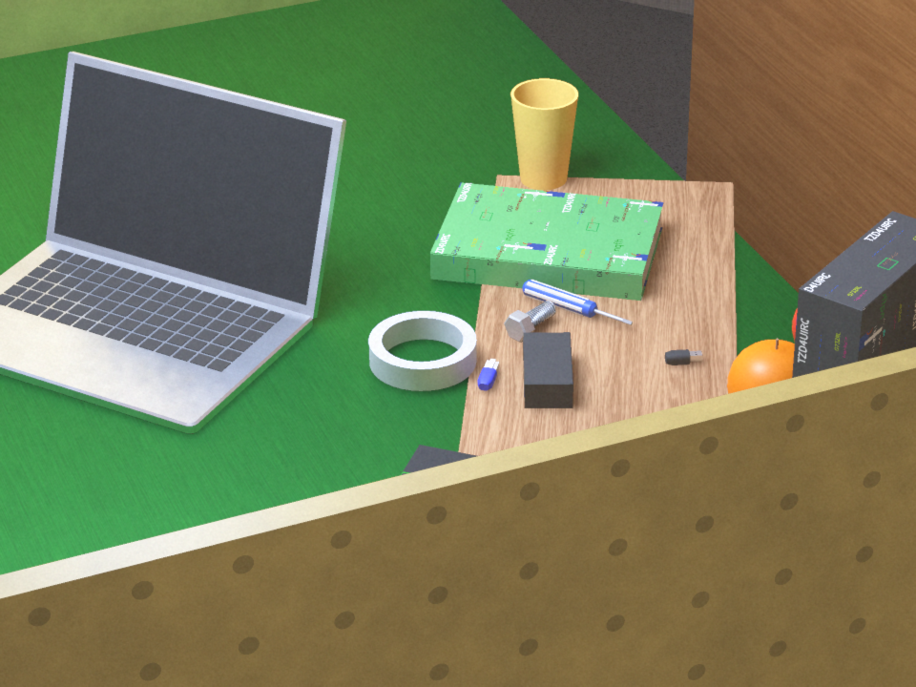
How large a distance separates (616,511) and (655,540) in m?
0.039

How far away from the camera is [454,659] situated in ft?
4.962

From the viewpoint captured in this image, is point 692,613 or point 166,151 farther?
point 166,151

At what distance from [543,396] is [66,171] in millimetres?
563

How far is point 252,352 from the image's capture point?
2356mm

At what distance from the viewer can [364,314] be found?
2433 mm

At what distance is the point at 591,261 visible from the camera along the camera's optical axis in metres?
2.449

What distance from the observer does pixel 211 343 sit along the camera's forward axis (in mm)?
2367

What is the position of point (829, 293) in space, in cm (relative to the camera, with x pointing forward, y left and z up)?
(206.9, -30.4, 4.1)

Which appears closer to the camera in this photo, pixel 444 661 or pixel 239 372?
pixel 444 661

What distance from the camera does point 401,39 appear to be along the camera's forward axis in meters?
2.938

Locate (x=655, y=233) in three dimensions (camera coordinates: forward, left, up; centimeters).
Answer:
(252.5, -19.8, 11.0)

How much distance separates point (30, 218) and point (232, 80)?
361 mm

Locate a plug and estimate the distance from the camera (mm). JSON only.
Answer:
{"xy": [682, 357], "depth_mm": 2341}

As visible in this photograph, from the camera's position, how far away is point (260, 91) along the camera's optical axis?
2831mm

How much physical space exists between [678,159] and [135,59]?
171.9 cm

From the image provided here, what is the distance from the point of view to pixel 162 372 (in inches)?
91.67

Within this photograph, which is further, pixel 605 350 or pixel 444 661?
pixel 605 350
